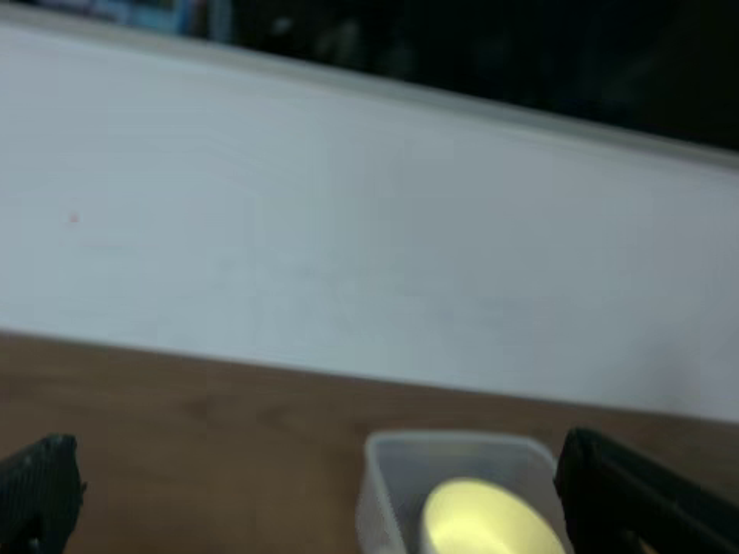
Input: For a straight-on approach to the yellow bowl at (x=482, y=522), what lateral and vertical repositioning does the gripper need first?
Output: To face the yellow bowl head-on, the hand should translate 6.2 in to the right and 12.9 in down.
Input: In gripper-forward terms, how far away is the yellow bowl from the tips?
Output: Looking down the gripper's axis, the fingertips are behind the yellow bowl by 9.5 in.
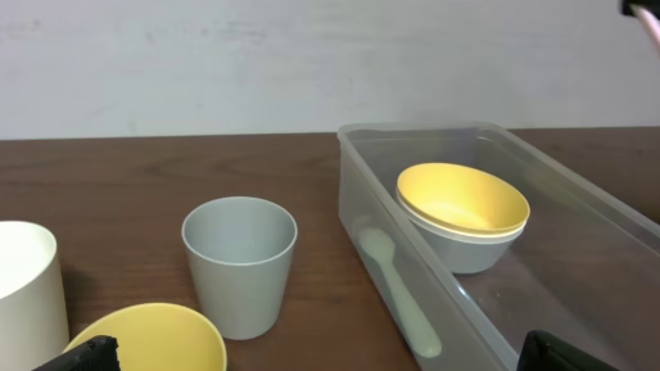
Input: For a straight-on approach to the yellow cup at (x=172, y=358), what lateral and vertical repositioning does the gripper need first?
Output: To face the yellow cup at (x=172, y=358) head-on, the hand should translate 3.0 in to the left and 4.2 in down.
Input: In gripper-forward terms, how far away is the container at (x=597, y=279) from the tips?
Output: Looking down the gripper's axis, the fingertips are behind the container at (x=597, y=279) by 8.0 in.
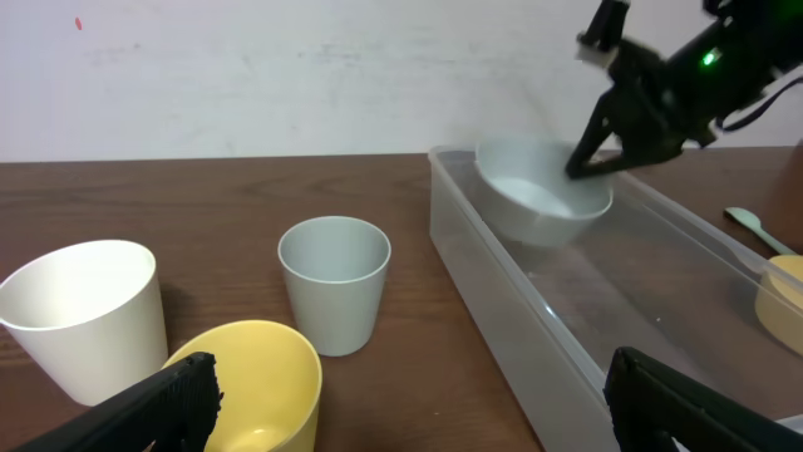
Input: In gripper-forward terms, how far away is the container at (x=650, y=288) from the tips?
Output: Looking down the gripper's axis, the fingertips are behind the container at (x=650, y=288) by 9.1 in.
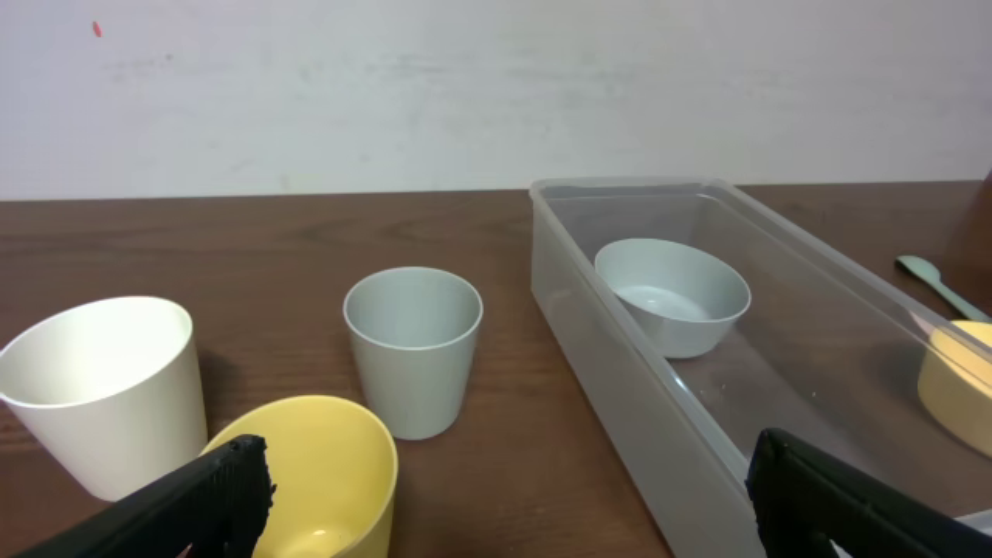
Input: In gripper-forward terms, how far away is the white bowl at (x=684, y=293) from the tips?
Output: Looking down the gripper's axis, the fingertips are behind the white bowl at (x=684, y=293) by 12.0 in.
